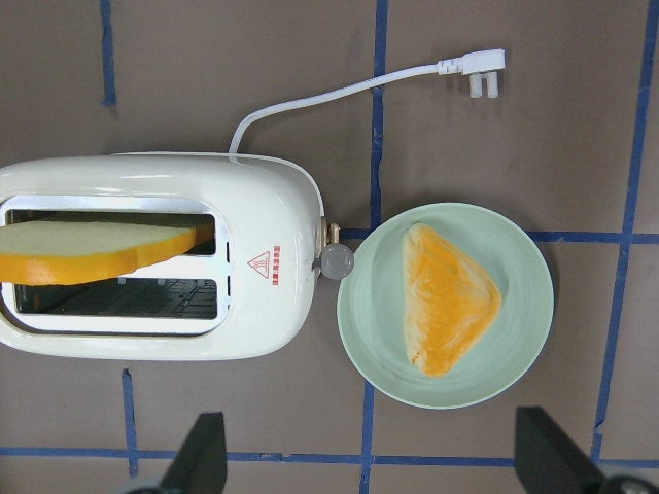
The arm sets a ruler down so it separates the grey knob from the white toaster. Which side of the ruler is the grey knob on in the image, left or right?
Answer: Right
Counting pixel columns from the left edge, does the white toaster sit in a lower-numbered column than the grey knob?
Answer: Yes
